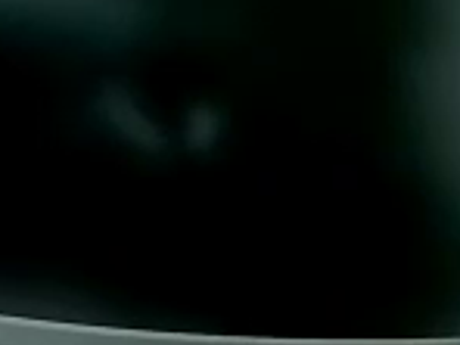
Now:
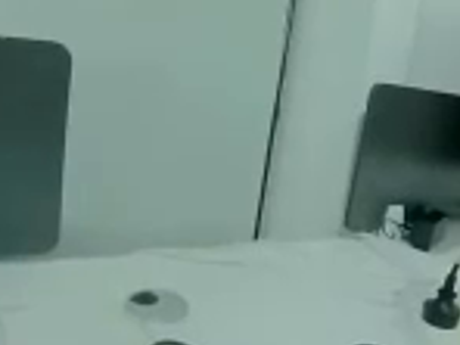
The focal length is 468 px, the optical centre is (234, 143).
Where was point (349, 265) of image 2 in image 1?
out of view
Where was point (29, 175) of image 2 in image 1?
hidden
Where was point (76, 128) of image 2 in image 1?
hidden
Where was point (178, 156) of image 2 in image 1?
hidden
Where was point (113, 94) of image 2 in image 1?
hidden
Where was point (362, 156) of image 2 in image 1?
out of view
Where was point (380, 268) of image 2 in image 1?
out of view
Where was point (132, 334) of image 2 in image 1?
out of view
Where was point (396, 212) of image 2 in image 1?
out of view
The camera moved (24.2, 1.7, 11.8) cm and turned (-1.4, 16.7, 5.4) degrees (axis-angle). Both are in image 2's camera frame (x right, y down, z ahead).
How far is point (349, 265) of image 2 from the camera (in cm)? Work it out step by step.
In image 1: out of view, so can't triangulate
Depth ≈ 62.9 cm
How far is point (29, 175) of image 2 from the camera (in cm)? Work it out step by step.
In image 1: hidden, so can't triangulate
Depth ≈ 46.6 cm
